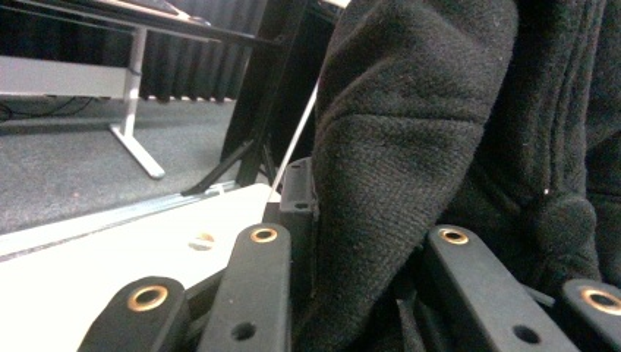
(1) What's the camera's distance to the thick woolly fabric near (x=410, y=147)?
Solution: It's about 2.9 inches away.
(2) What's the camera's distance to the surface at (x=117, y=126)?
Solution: It's about 67.7 inches away.
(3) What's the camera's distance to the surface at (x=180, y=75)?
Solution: It's about 84.9 inches away.
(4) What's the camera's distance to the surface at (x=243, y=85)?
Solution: It's about 53.5 inches away.
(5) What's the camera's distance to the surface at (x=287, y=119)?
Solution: It's about 56.8 inches away.
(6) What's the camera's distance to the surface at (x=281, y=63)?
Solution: It's about 49.9 inches away.
